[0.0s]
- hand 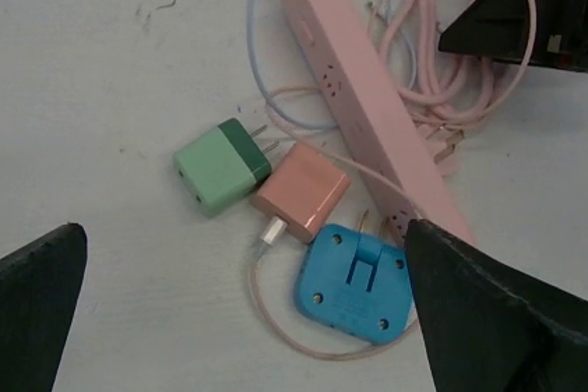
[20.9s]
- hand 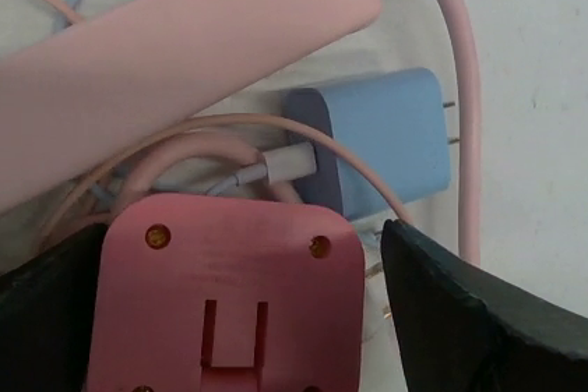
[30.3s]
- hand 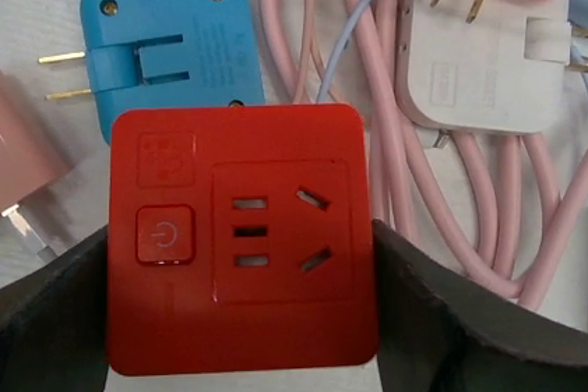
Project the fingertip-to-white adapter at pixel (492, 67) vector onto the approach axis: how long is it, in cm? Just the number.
5.7
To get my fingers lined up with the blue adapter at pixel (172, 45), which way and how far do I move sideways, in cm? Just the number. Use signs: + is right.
-2.6
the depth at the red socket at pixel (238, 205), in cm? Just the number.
11.7
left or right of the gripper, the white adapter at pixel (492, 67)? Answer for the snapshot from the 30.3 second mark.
right
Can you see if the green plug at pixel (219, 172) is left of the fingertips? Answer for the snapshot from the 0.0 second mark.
Yes
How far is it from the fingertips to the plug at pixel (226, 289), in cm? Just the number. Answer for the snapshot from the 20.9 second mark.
4.0
